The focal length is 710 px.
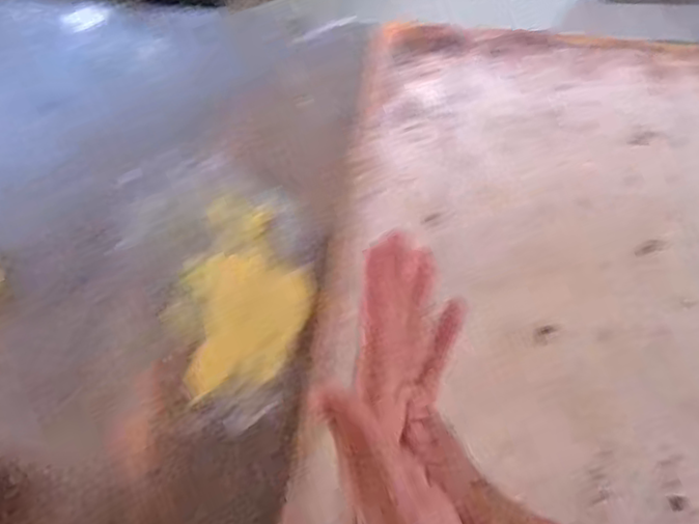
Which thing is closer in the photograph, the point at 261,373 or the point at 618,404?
the point at 618,404

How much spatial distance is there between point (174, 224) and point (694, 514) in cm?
51.4

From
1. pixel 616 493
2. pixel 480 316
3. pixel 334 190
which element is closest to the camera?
pixel 616 493

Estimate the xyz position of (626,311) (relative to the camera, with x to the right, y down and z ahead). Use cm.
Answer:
(24.4, 4.3, 60.4)

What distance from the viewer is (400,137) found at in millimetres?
710

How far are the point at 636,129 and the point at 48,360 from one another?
588 millimetres

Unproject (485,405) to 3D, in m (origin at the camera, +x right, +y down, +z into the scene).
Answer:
(0.114, 0.111, 0.587)

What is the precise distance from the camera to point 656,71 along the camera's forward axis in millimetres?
709

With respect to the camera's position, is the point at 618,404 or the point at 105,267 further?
the point at 105,267

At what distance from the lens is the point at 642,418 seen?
0.570 metres

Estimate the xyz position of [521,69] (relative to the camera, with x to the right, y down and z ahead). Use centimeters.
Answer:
(18.6, -20.8, 72.4)

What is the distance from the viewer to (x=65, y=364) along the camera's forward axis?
689 millimetres

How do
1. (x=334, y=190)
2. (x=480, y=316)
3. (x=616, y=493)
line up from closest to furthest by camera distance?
(x=616, y=493), (x=480, y=316), (x=334, y=190)

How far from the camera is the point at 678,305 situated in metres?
0.600

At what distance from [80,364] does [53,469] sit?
8.4 centimetres

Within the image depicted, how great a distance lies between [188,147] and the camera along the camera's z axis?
730 millimetres

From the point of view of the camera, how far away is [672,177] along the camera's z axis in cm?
65.5

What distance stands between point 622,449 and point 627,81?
377 mm

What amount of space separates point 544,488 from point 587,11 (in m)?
1.607

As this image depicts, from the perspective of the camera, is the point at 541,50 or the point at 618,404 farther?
the point at 541,50

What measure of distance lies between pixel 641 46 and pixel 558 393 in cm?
41.3

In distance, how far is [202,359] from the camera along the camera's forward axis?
664 mm

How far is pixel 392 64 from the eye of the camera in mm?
758
